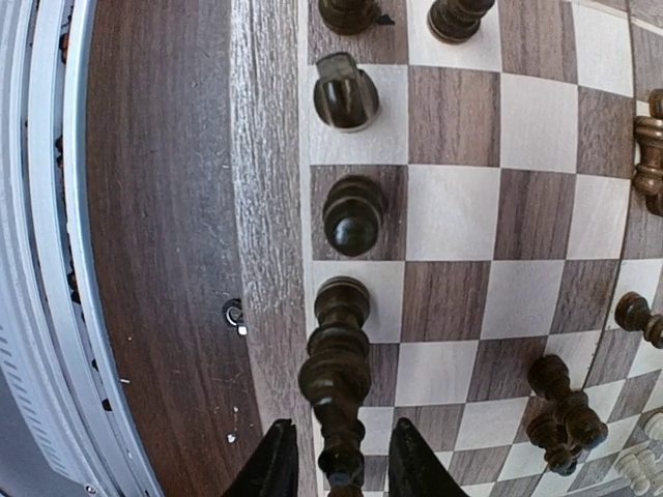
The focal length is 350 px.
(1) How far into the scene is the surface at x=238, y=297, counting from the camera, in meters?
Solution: 0.145 meters
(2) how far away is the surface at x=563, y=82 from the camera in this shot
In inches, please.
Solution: 3.6 inches
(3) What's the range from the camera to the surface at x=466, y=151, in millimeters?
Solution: 100 millimeters
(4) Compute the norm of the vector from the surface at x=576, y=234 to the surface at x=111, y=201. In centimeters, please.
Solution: 19.0 centimeters
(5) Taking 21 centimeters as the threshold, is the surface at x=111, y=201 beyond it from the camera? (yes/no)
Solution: no
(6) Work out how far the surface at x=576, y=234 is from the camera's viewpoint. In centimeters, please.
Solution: 10.4 centimeters
